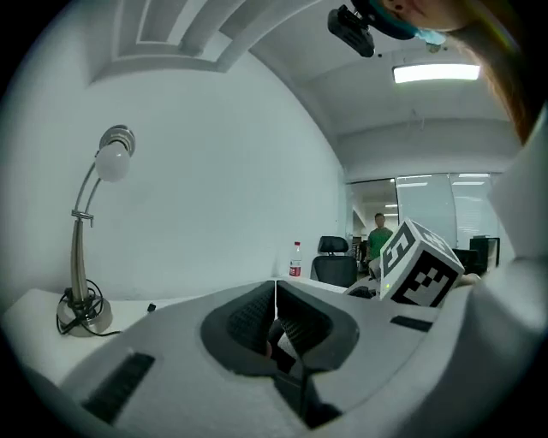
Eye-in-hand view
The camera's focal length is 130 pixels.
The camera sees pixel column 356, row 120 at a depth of 189.3 centimeters.
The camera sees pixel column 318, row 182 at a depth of 124.5 centimeters.
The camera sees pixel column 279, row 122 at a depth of 79.7 centimeters.
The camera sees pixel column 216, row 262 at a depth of 48.3 centimeters.
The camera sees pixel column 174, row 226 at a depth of 37.4 centimeters.
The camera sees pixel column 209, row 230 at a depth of 46.8 centimeters.
